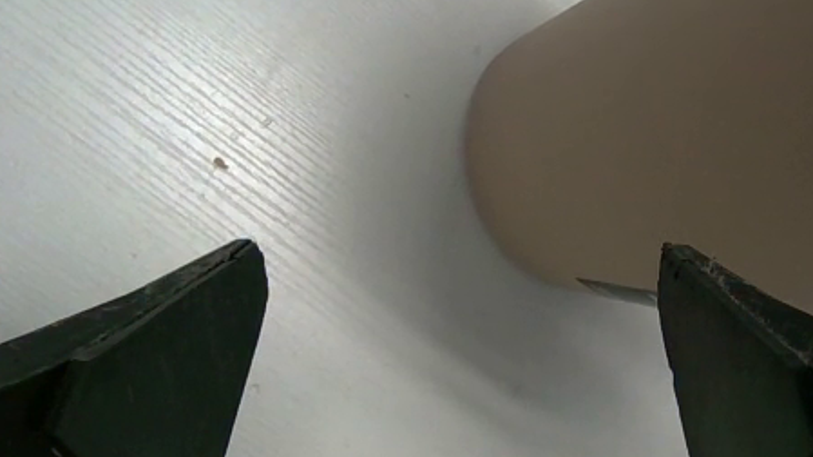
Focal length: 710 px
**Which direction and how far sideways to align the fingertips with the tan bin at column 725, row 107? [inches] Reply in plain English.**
3.0in right or so.

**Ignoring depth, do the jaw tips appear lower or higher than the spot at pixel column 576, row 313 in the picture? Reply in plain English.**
The jaw tips are higher in the picture.

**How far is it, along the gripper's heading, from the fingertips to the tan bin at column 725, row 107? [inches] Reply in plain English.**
Approximately 2.7in.

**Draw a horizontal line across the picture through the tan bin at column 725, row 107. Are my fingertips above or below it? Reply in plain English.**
The fingertips appear below the tan bin at column 725, row 107 in the picture.

